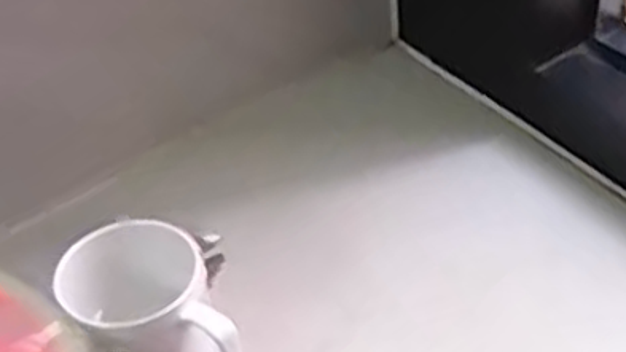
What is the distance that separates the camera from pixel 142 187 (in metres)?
0.71

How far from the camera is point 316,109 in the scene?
0.77 metres

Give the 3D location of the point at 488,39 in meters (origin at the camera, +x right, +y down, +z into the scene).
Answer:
(0.124, -0.097, 0.714)

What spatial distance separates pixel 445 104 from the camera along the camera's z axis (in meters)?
0.78

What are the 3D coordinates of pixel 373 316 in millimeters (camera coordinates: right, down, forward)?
(37, 87, 627)

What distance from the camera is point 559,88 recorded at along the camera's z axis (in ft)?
2.29

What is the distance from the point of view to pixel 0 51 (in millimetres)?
715

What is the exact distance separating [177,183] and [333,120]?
0.422 ft

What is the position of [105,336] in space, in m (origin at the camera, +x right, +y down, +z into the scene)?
(-0.100, 0.078, 0.500)

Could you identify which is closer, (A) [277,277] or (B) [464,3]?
(A) [277,277]

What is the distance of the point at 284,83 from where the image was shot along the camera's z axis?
0.78 metres

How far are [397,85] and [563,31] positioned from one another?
5.84 inches

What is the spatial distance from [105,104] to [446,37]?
247 mm

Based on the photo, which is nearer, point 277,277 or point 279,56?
point 277,277

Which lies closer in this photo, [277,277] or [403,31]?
[277,277]

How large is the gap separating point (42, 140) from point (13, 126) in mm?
21

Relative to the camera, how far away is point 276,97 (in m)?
0.78

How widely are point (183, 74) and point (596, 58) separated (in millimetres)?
295

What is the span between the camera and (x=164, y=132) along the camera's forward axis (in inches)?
29.43

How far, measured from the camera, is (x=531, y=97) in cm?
70.5

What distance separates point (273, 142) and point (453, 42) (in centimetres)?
15.0
